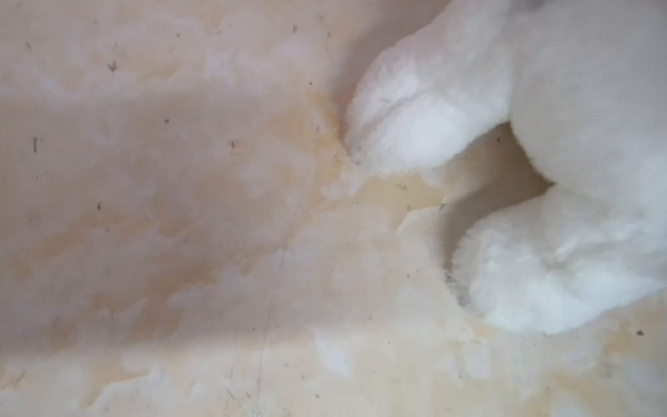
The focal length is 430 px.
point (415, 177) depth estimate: 22 cm
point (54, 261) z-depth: 16 cm
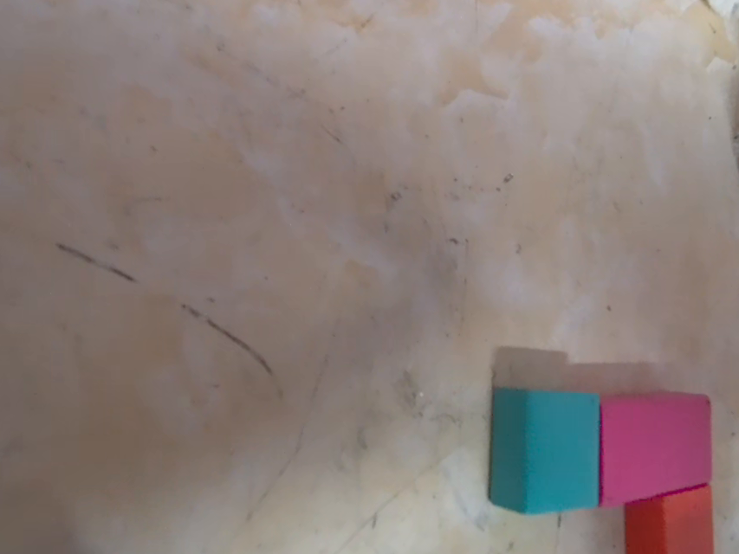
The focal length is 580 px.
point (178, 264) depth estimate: 12 cm
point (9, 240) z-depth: 11 cm
